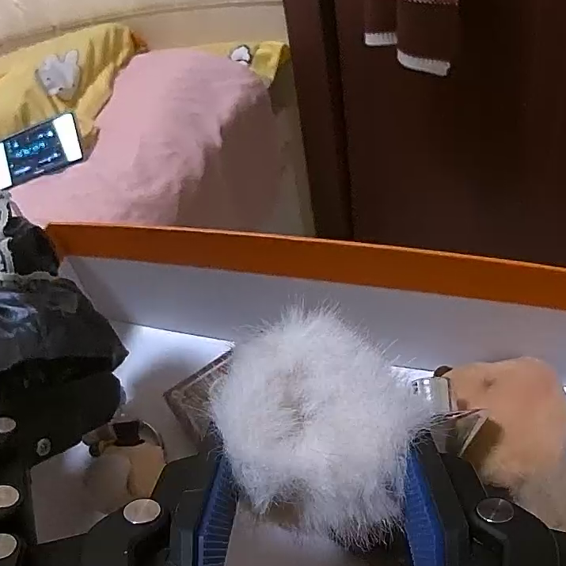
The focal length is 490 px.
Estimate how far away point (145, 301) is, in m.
0.216
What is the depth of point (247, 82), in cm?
66.3
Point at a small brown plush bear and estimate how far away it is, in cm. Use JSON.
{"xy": [525, 446], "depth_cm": 14.5}
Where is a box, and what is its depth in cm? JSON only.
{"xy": [178, 295], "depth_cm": 20.6}
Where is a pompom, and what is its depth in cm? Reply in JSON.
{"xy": [314, 417], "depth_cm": 10.3}
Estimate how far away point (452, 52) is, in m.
0.518
